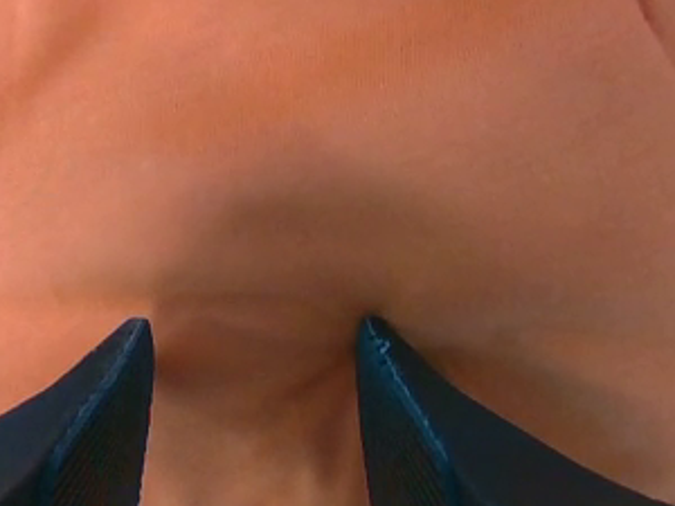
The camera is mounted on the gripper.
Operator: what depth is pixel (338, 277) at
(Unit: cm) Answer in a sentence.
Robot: Pixel (338, 277) sits about 14.0 centimeters away.
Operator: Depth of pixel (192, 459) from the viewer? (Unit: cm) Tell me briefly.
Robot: Close to 15.2 centimeters.
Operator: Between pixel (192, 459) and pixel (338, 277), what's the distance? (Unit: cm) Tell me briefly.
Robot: About 4.2 centimeters apart.
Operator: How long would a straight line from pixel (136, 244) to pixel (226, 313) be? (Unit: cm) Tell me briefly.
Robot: Best guess: 1.9 centimeters.
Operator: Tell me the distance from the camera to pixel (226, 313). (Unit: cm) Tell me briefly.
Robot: 14.6 centimeters.
